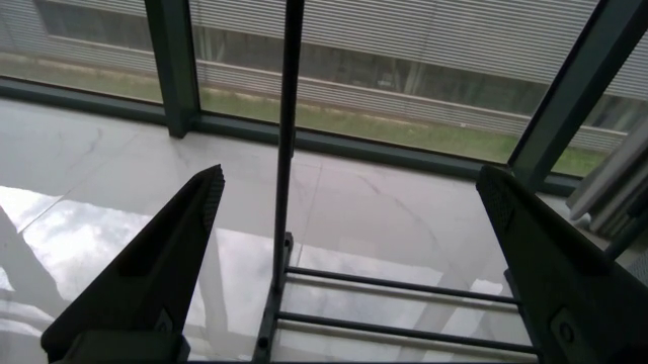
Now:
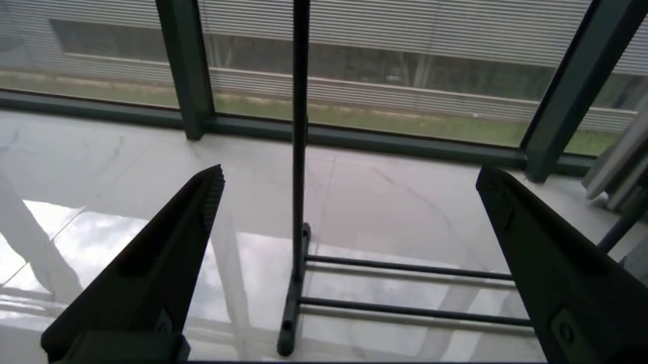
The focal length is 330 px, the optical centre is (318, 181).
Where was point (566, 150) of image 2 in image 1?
[553, 169]
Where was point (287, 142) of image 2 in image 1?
[273, 145]
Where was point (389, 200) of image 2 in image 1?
[374, 211]
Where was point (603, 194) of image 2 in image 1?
[587, 216]
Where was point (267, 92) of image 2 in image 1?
[258, 89]
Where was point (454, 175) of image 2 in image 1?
[440, 188]
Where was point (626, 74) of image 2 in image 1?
[614, 97]
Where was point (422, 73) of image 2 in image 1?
[413, 80]
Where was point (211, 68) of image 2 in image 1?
[200, 61]
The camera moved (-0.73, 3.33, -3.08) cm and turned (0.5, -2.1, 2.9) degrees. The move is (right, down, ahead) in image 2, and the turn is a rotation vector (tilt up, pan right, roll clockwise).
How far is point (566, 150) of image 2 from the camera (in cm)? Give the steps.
Same point in image 1: (553, 169)
Lens distortion: small
Without the rotation = (553, 169) rotated by (-0.5, 2.1, -2.9) degrees = (571, 159)
Disparity in y = 159 - 150 = 9 px, too small to triangulate
Depth by eye ≈ 138.6 cm
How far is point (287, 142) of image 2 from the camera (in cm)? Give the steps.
Same point in image 1: (273, 145)
Lens distortion: small
Without the rotation = (273, 145) rotated by (-0.5, 2.1, -2.9) degrees = (284, 150)
Disparity in y = 150 - 142 = 8 px, too small to triangulate
Depth by eye ≈ 144.1 cm
